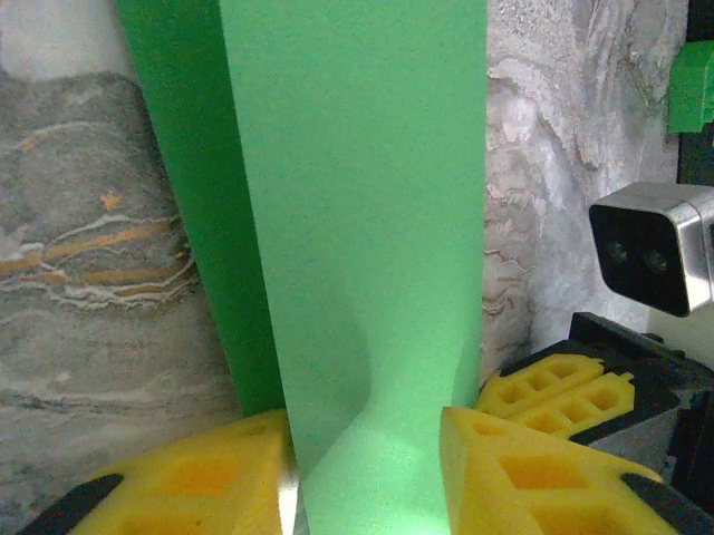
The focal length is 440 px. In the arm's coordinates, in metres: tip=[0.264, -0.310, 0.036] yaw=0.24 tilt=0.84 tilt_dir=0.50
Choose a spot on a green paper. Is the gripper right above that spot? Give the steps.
Green paper: pixel (360, 95)
Going straight down, the gripper lands at: (362, 429)
Gap right in the image ≈ -0.005 m
Gap up in the image ≈ 0.067 m
Image right, in the arm's axes = (cos(yaw), sin(yaw)) = (cos(0.24), sin(0.24)) = (0.971, 0.238)
Image up, in the arm's axes = (-sin(yaw), cos(yaw)) = (-0.238, 0.971)
Move = gap right × image right + gap up × image up = -0.005 × (0.971, 0.238) + 0.067 × (-0.238, 0.971) = (-0.021, 0.064) m
Target = tip + move = (0.264, -0.310) + (-0.021, 0.064) = (0.243, -0.246) m
Length of the move = √((-0.021)² + 0.064²) = 0.067 m
Lined up (within 0.02 m)? 0.067 ≥ 0.02, so no
